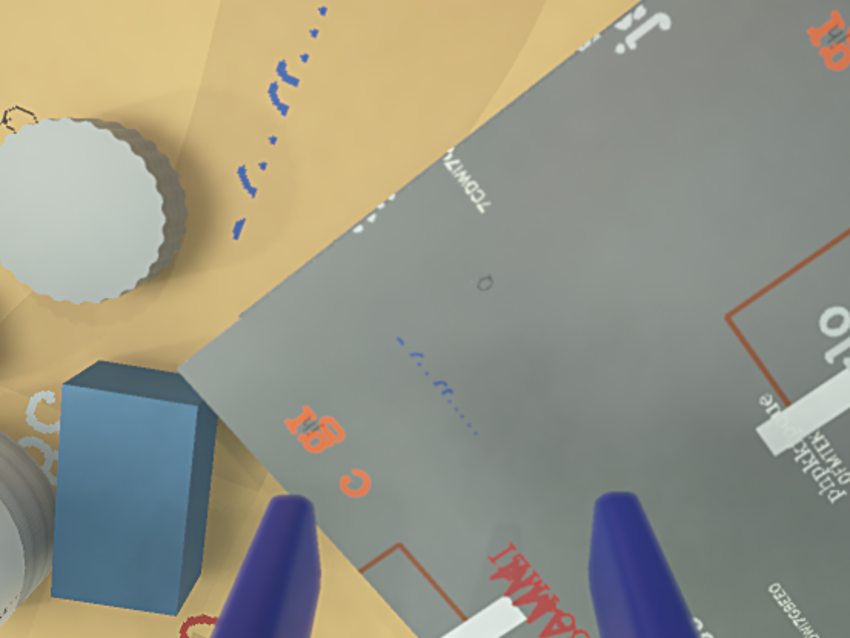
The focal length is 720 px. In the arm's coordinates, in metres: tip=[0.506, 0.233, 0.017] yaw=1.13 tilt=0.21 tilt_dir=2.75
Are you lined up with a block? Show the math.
Block: pixel (131, 488)
Where the gripper would land: (456, 421)
Offset right in the picture ≈ -0.069 m
Offset up in the picture ≈ -0.023 m
Picture right, in the arm's axes = (cos(yaw), sin(yaw)) = (cos(1.13), sin(1.13)) = (0.427, 0.904)
Picture up, in the arm's axes = (-sin(yaw), cos(yaw)) = (-0.904, 0.427)
Move = offset right × picture right + offset up × picture up = -0.069 × (0.427, 0.904) + (-0.023) × (-0.904, 0.427) = (-0.009, -0.072) m
New position = tip + move = (0.506, 0.233) + (-0.009, -0.072) = (0.497, 0.161) m
Length of the move = √((-0.009)² + (-0.072)²) = 0.073 m
Lined up (within 0.02 m)? 0.073 ≥ 0.02, so no
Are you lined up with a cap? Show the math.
Cap: pixel (82, 208)
Where the gripper would land: (456, 421)
Offset right in the picture ≈ -0.073 m
Offset up in the picture ≈ 0.034 m
Picture right, in the arm's axes = (cos(yaw), sin(yaw)) = (cos(1.13), sin(1.13)) = (0.427, 0.904)
Picture up, in the arm's axes = (-sin(yaw), cos(yaw)) = (-0.904, 0.427)
Move = offset right × picture right + offset up × picture up = -0.073 × (0.427, 0.904) + 0.034 × (-0.904, 0.427) = (-0.062, -0.051) m
New position = tip + move = (0.506, 0.233) + (-0.062, -0.051) = (0.444, 0.182) m
Length of the move = √((-0.062)² + (-0.051)²) = 0.080 m
Lined up (within 0.02 m)? 0.080 ≥ 0.02, so no
